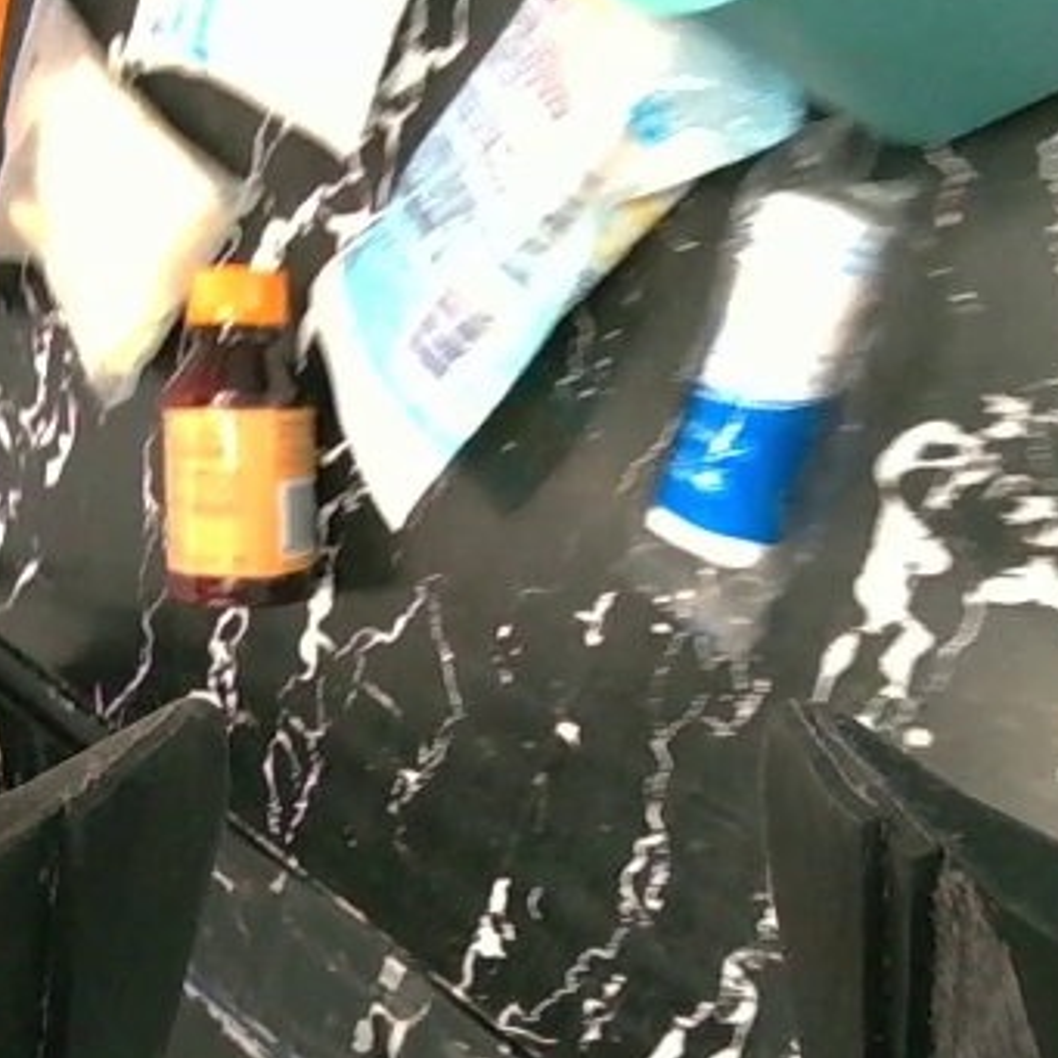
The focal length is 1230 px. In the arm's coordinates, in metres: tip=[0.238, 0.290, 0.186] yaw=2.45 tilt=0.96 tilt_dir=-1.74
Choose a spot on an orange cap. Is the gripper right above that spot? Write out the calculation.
Orange cap: at (228, 293)
Where the gripper would land: (913, 609)
Gap right in the image ~ -0.190 m
Gap up in the image ~ 0.082 m
Image right, in the arm's axes = (cos(yaw), sin(yaw)) = (cos(2.45), sin(2.45)) = (-0.770, 0.638)
Image up, in the arm's axes = (-sin(yaw), cos(yaw)) = (-0.638, -0.770)
Move = gap right * image right + gap up * image up = -0.190 * (-0.770, 0.638) + 0.082 * (-0.638, -0.770) = (0.094, -0.184) m
Target = tip + move = (0.238, 0.290) + (0.094, -0.184) = (0.332, 0.106) m
Distance to move = sqrt(0.094**2 + (-0.184)**2) = 0.207 m
Lined up (within 0.02 m)? 0.207 >= 0.02, so no
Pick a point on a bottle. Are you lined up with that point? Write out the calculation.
Bottle: at (240, 513)
Where the gripper would land: (913, 609)
Gap right in the image ~ -0.181 m
Gap up in the image ~ 0.018 m
Image right, in the arm's axes = (cos(yaw), sin(yaw)) = (cos(2.45), sin(2.45)) = (-0.770, 0.638)
Image up, in the arm's axes = (-sin(yaw), cos(yaw)) = (-0.638, -0.770)
Move = gap right * image right + gap up * image up = -0.181 * (-0.770, 0.638) + 0.018 * (-0.638, -0.770) = (0.128, -0.129) m
Target = tip + move = (0.238, 0.290) + (0.128, -0.129) = (0.366, 0.161) m
Distance to move = sqrt(0.128**2 + (-0.129)**2) = 0.182 m
Lined up (within 0.02 m)? 0.182 >= 0.02, so no
